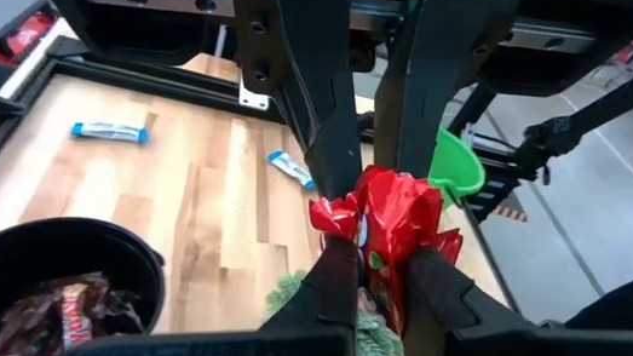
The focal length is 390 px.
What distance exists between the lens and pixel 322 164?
0.348 feet

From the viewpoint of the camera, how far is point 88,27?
12.7 cm

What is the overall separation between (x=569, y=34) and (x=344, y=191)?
0.101 metres

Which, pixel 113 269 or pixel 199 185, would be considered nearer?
pixel 113 269

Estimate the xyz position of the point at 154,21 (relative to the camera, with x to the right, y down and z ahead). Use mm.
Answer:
(-59, -57, 146)

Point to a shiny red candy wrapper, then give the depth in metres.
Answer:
(389, 224), 0.094 metres

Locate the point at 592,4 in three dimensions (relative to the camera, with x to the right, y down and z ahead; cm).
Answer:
(9.4, -5.9, 12.7)

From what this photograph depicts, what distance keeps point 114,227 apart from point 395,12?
31.8 centimetres

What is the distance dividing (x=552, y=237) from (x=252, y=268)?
237.7 centimetres

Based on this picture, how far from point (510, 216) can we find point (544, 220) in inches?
14.95

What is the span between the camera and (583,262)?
7.328 feet

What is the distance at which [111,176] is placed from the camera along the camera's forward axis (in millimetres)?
532

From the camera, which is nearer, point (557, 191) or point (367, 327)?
point (367, 327)

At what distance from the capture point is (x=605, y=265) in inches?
89.69

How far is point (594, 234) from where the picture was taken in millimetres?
2500

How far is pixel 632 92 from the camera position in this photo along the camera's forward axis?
73.8 cm

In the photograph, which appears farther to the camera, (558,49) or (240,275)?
(240,275)

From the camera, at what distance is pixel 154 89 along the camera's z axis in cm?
67.8
